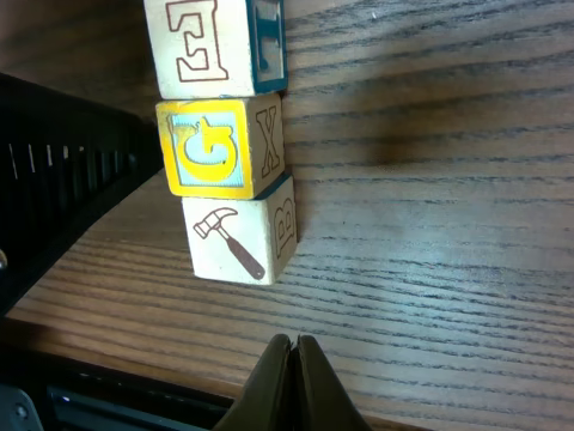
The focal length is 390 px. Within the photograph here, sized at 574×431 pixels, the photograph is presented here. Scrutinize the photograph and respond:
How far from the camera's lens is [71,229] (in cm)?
11.4

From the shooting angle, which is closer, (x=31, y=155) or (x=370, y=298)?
(x=31, y=155)

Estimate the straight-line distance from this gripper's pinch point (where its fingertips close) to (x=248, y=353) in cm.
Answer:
9.9

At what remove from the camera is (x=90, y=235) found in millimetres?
189

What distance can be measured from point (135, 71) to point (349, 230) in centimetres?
10.2

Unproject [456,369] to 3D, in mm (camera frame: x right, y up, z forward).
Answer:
(68, -62, 154)

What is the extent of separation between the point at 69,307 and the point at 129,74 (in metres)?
0.138

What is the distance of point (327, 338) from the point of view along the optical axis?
0.551 ft

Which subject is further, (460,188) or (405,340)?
(405,340)

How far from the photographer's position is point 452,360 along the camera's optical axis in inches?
6.02

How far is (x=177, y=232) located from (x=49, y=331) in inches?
5.00

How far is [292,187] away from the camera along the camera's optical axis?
0.468 feet

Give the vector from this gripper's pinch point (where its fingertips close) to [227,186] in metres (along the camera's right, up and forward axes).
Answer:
(-0.019, 0.043, 0.025)

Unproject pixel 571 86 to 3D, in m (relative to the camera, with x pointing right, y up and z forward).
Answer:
(0.080, 0.036, 0.107)

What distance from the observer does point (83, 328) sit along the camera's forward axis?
0.723 ft

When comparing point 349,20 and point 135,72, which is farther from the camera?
point 135,72

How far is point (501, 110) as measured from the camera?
0.115m

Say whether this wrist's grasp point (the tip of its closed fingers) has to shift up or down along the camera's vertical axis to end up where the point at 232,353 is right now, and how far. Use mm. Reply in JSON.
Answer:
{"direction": "down", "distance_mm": 33}

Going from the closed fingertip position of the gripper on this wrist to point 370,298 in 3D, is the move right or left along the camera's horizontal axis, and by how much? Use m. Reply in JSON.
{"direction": "right", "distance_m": 0.032}

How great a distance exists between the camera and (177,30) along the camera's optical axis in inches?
4.13

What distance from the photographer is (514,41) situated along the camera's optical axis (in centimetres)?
10.7

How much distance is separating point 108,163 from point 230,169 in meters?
0.040

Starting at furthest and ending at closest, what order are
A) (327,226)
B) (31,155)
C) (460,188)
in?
(327,226)
(460,188)
(31,155)

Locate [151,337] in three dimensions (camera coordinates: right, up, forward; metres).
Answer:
(-0.071, -0.064, 0.204)

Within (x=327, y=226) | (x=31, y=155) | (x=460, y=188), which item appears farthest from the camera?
(x=327, y=226)

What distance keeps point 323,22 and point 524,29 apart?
5.7 centimetres

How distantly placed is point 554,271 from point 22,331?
283 millimetres
